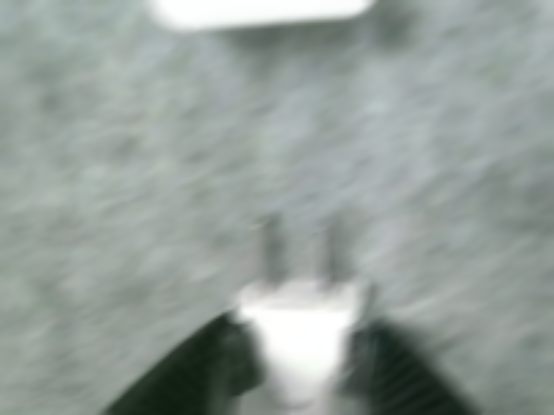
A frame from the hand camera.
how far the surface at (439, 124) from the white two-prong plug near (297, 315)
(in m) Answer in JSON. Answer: {"value_m": 0.045}
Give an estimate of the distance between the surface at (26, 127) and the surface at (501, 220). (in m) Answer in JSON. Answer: {"value_m": 0.091}
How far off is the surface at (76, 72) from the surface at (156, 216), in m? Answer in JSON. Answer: {"value_m": 0.029}
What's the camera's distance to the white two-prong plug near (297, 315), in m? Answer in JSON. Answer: {"value_m": 0.108}
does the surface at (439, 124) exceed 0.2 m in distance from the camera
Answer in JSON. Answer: {"value": false}
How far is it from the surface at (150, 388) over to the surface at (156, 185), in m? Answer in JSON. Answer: {"value_m": 0.037}
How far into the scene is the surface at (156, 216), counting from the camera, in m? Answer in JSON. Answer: {"value_m": 0.112}
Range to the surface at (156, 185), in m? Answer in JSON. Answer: {"value_m": 0.110}
